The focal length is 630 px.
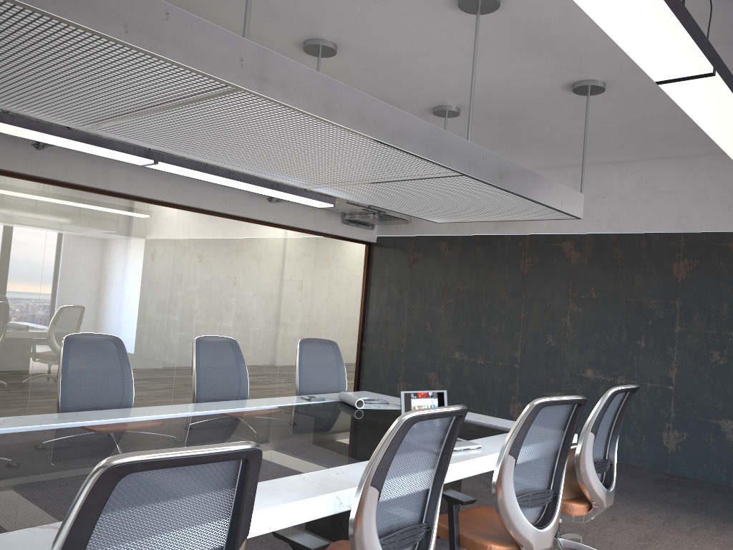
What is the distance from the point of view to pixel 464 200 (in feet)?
15.2

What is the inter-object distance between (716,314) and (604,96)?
2789mm

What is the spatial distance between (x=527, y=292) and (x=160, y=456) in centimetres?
702

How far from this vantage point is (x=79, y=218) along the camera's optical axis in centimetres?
636

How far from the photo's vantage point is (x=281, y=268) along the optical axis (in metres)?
8.37

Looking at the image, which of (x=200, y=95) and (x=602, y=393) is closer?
(x=200, y=95)

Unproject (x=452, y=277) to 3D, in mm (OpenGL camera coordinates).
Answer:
(1164, -34, -8641)

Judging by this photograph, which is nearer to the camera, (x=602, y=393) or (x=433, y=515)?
(x=433, y=515)

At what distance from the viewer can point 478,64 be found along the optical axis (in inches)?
187

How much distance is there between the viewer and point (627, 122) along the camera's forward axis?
5816 mm

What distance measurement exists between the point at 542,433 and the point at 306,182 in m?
2.37

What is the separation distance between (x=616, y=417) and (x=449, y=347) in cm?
470

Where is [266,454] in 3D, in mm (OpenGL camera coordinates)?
(-476, -855, -3026)

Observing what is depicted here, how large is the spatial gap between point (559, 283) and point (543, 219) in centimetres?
273

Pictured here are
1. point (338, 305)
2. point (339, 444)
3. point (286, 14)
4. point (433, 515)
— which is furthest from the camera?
point (338, 305)

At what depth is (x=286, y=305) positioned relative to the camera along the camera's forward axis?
845 centimetres

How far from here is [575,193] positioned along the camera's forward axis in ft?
15.8

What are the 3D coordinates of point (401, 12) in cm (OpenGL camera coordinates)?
(22, 166, -401)

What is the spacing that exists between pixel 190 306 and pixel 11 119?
3498 millimetres

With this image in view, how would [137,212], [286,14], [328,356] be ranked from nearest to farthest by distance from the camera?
1. [286,14]
2. [328,356]
3. [137,212]

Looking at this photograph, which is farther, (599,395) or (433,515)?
(599,395)

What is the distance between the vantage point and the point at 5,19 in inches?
80.5

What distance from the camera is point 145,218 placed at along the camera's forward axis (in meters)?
6.90
